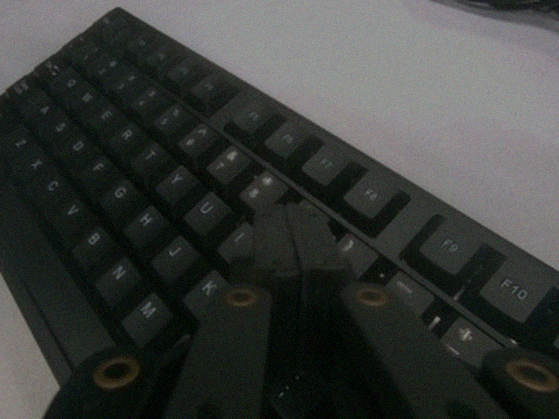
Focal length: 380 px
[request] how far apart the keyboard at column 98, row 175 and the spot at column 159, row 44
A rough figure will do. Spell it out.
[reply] Eight centimetres
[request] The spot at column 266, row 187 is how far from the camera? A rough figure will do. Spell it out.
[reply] Thirteen centimetres
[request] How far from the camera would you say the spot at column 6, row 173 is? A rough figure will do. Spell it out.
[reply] Seventeen centimetres
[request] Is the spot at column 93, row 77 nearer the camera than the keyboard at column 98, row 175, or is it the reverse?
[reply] The keyboard at column 98, row 175
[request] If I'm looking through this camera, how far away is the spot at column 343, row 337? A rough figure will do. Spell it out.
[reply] Seven centimetres
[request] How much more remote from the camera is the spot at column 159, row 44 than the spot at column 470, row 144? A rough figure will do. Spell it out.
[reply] Three centimetres
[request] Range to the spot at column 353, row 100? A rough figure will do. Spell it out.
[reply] Eighteen centimetres
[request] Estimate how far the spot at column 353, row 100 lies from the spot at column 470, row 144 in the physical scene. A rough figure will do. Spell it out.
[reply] Five centimetres
